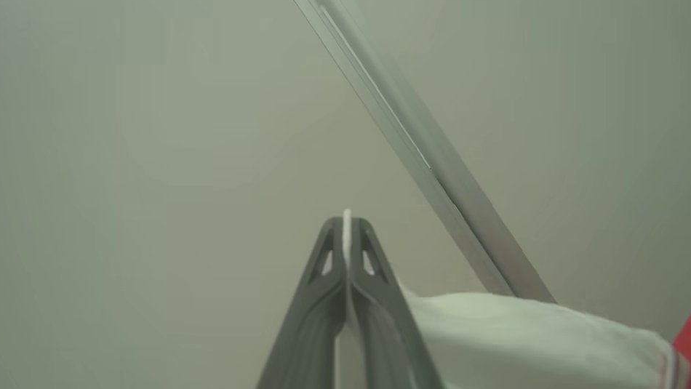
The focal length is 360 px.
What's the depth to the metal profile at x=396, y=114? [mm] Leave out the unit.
459

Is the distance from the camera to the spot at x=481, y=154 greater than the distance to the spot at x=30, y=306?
yes

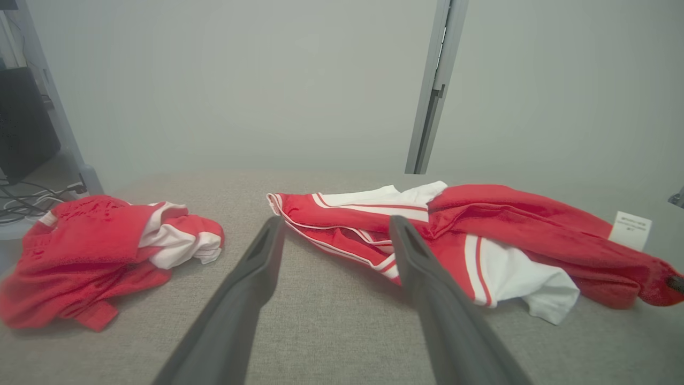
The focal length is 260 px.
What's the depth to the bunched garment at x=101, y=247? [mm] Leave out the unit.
182

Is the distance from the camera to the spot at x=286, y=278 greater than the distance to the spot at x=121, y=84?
no

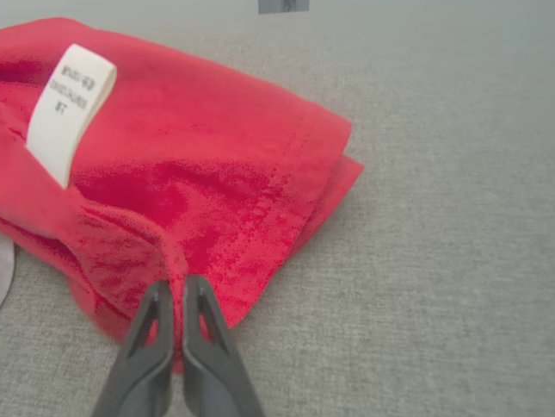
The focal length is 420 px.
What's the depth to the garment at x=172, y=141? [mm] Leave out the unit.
140

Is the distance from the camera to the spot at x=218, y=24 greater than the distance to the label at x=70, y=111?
yes

